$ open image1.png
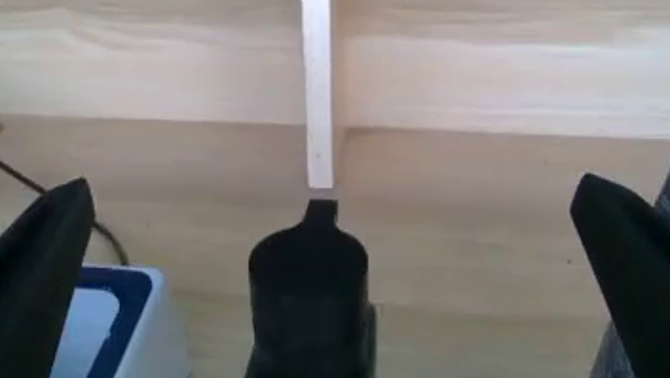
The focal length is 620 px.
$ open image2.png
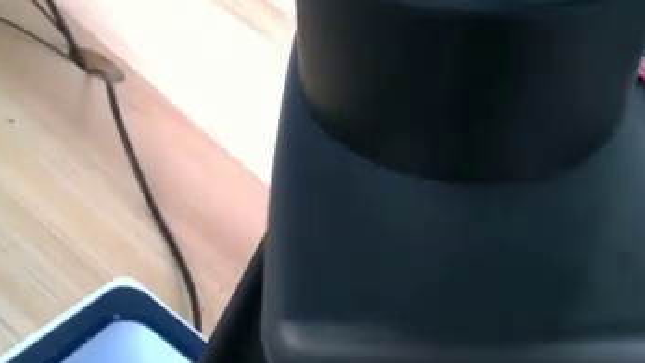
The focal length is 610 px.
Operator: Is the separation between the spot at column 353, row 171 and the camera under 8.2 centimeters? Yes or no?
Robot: yes
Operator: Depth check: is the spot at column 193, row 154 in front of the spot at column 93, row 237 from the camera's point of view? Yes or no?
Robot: no
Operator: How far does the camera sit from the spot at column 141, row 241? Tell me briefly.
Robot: I'd estimate 40.2 centimeters.
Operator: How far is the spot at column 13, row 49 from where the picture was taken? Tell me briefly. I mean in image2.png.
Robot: Estimated at 49.1 centimeters.
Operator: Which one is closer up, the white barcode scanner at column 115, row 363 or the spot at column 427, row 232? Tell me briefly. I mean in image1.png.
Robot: The white barcode scanner at column 115, row 363 is closer to the camera.
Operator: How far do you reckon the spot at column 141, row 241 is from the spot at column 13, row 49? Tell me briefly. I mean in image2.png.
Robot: My estimate is 20.2 centimeters.
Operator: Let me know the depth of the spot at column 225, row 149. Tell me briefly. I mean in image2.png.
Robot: 56.2 centimeters or so.
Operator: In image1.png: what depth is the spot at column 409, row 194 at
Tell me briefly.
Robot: Looks like 43.3 centimeters.
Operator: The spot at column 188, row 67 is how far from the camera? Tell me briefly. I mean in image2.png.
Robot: It's roughly 55.4 centimeters from the lens.
